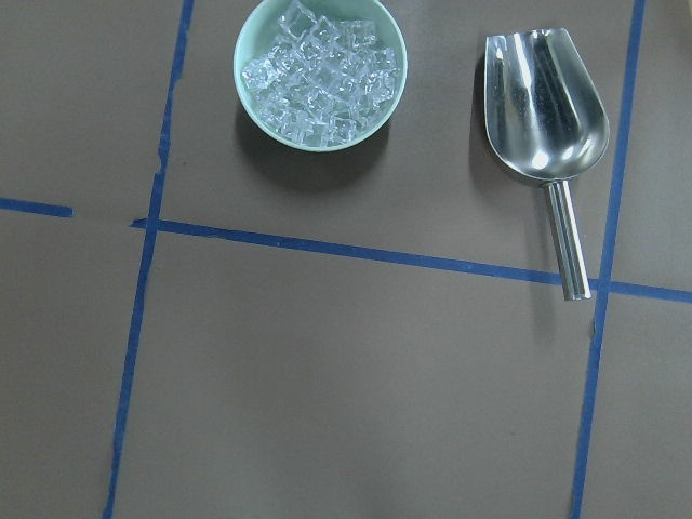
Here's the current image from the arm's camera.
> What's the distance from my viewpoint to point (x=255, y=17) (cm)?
The depth is 39.0 cm.
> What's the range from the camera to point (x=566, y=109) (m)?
It's about 0.416 m away.
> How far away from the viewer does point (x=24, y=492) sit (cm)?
It's roughly 43.5 cm from the lens.
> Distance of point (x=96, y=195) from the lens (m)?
Point (x=96, y=195) sits about 0.442 m away.
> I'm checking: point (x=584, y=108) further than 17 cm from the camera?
yes
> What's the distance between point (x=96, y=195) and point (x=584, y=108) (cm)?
Estimated: 42.3 cm.
